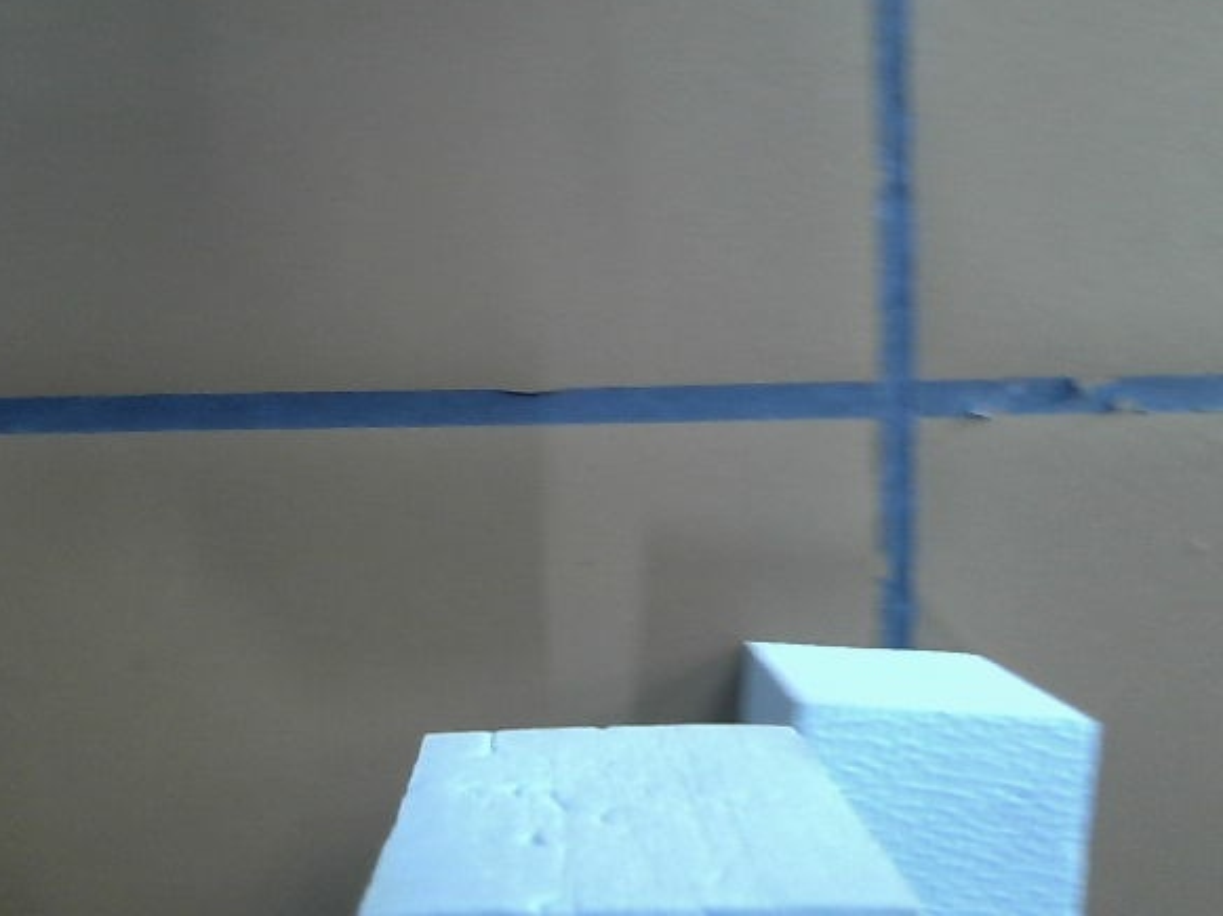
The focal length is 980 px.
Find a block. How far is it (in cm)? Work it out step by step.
Position in the image: (622, 820)
Opposite edges: (398, 820), (857, 820)
Size in the image = 857 - 398 = 459 px
Actual size ~ 6.8 cm
Depth = focal length * actual size / size in the image = 980 * 6.8 / 459 = 14.5 cm
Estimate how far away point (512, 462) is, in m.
0.26
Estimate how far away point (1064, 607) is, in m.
0.26
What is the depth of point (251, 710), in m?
0.26
